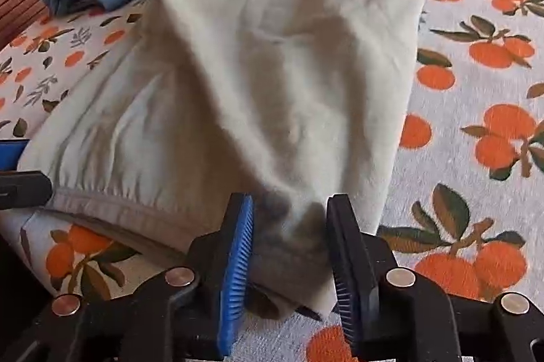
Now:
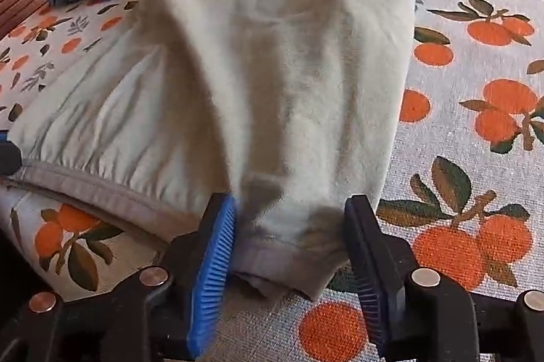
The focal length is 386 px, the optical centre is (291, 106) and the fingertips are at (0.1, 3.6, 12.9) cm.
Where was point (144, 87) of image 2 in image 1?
[156, 110]
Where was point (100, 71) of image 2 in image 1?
[109, 91]
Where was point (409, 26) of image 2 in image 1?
[412, 48]
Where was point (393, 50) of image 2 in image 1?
[396, 75]
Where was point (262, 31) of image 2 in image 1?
[268, 49]
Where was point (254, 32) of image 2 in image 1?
[260, 50]
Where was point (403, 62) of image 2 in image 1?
[405, 87]
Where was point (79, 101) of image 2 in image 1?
[92, 124]
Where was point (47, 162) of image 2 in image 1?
[67, 187]
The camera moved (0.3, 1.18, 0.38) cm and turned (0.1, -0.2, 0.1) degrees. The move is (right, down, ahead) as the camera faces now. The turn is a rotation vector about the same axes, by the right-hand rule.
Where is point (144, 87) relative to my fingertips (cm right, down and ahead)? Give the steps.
In image 1: (156, 110)
Lens distortion: small
Without the rotation = (156, 110) rotated by (-0.1, 0.2, -0.1) degrees = (158, 111)
Disparity in y = 111 - 87 = 24 px
Pixels from centre = 111 - 106 = 5 px
Depth = (focal length × move down - pixels from centre × move ahead) / disparity = (386 × 1.18 - 5 × 0.38) / 24 = (455.48 - 1.9) / 24 = 453.58 / 24 = 18.9 cm
Right of the camera ≈ -7.6 cm
Down from the camera ≈ -1.0 cm
From the fingertips = (right, down, depth) - fingertips = (-7.6, -1.0, 18.9) - (0.1, 3.6, 12.9) = (-7.7, -4.6, 6.0) cm
Between the fingers? no
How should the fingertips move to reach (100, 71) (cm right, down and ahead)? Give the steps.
In image 1: (109, 91)
Lens distortion: too large to triangulate
Depth by eye ≈ 21.4 cm
Right of the camera ≈ -11.7 cm
Down from the camera ≈ -2.1 cm
From the fingertips = (right, down, depth) - fingertips = (-11.7, -2.1, 21.4) - (0.1, 3.6, 12.9) = (-11.8, -5.7, 8.5) cm
Between the fingers? no
